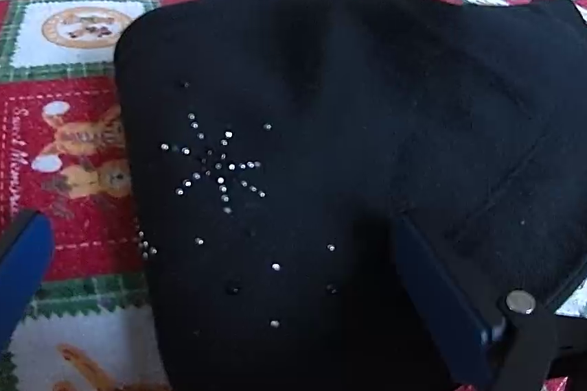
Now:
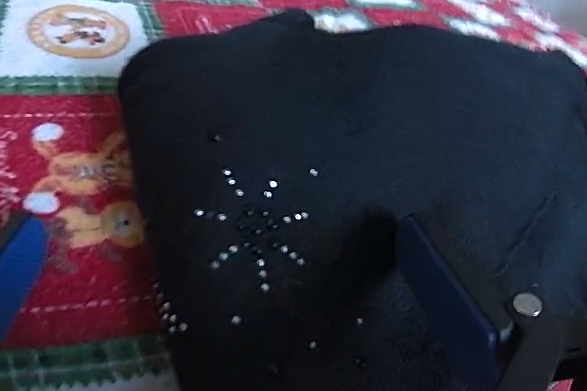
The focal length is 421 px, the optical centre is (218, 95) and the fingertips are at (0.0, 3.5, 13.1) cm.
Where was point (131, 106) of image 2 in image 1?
[120, 74]
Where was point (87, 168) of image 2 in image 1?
[88, 134]
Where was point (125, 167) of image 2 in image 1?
[120, 130]
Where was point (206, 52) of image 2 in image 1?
[183, 19]
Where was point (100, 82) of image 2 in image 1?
[105, 66]
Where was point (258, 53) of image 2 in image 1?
[235, 18]
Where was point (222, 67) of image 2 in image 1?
[202, 34]
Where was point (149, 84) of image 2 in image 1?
[132, 51]
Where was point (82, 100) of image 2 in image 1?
[87, 81]
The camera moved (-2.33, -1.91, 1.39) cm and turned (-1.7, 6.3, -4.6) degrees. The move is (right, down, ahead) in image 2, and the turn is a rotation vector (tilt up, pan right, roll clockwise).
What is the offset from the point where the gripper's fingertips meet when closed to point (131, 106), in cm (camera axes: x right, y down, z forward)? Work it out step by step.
Same point in image 1: (120, 74)
Lens distortion: small
Corrected for the turn = (120, 74) rotated by (1.7, -6.3, 4.6) degrees = (72, 51)
Parallax in x = 72 - 131 = -59 px
Pixels from centre = 72 - 218 = -146 px
Depth = (focal length * move right - pixels from centre * move ahead) / parallax = (421 * (-2.33) - (-146) * 1.39) / (-59) = (-980.93 - (-202.94)) / (-59) = -777.99 / (-59) = 13.2 cm
Right of the camera = (x - centre x) * depth / focal length = (131 - 218) * 13.2 / 421 = -2.7 cm
Down from the camera = (y - centre y) * depth / focal length = (106 - 95) * 13.2 / 421 = 0.3 cm
Offset = (right, down, depth) - fingertips = (-2.7, 0.3, 13.2) - (0.0, 3.5, 13.1) = (-2.7, -3.2, 0.1) cm
Between the fingers? no
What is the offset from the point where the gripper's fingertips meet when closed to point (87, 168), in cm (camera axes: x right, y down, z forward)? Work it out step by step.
Same point in image 1: (88, 134)
Lens distortion: small
Corrected for the turn = (88, 134) rotated by (1.7, -6.3, 4.6) degrees = (33, 110)
Parallax in y = 110 - 168 = -58 px
Pixels from centre = 110 - 95 = 15 px
Depth = (focal length * move down - pixels from centre * move ahead) / parallax = (421 * (-1.91) - 15 * 1.39) / (-58) = (-804.11 - 20.85) / (-58) = -824.96 / (-58) = 14.2 cm
Right of the camera ~ -4.6 cm
Down from the camera ~ 2.6 cm
Offset = (right, down, depth) - fingertips = (-4.6, 2.6, 14.2) - (0.0, 3.5, 13.1) = (-4.6, -0.9, 1.1) cm
Between the fingers? maybe
